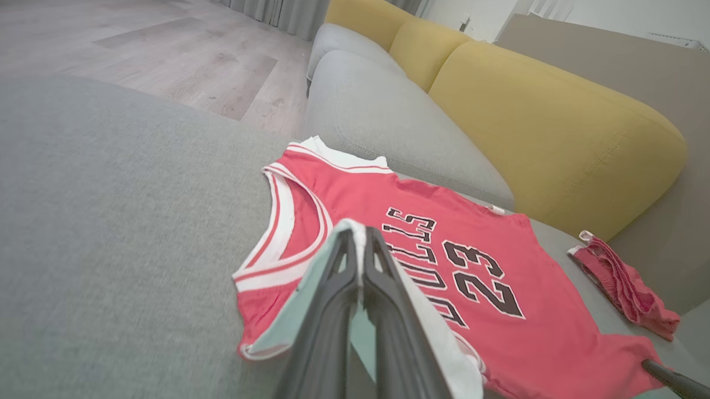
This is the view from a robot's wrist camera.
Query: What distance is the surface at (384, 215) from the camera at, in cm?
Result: 33.5
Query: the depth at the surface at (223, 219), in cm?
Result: 24.4
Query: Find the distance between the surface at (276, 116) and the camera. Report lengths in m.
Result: 1.374
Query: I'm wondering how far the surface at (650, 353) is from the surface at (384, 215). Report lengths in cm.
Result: 31.7
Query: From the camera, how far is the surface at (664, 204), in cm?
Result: 73.6
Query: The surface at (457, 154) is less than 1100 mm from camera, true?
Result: Yes.
